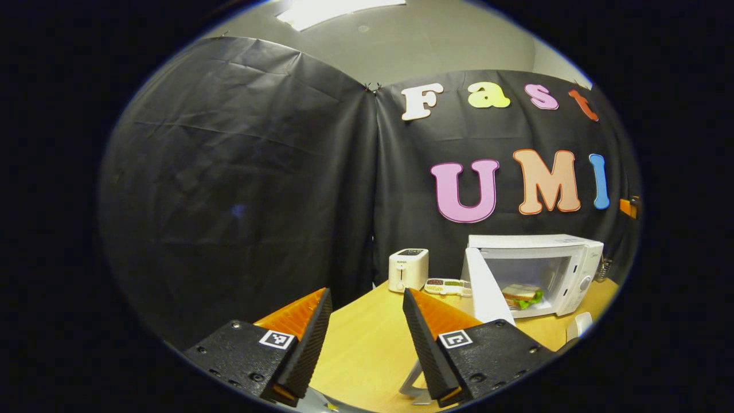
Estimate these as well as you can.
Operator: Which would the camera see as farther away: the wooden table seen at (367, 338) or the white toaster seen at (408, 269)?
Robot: The white toaster, it's more distant.
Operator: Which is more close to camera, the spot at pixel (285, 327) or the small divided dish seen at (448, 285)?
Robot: The spot at pixel (285, 327) sits closer.
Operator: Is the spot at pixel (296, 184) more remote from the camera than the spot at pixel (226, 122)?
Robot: Yes
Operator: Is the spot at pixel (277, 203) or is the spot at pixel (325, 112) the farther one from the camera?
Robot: That's the spot at pixel (325, 112).
